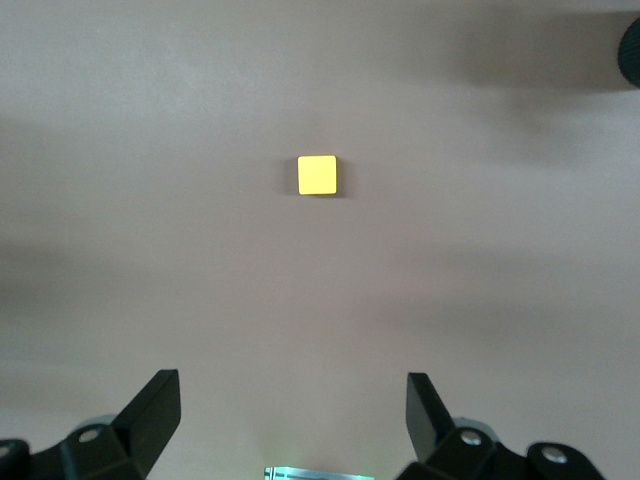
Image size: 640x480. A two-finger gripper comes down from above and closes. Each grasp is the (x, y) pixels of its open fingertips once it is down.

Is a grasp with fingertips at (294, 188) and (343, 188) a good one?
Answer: Yes

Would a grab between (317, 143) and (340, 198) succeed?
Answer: Yes

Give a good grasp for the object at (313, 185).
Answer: [[293, 174], [343, 173]]

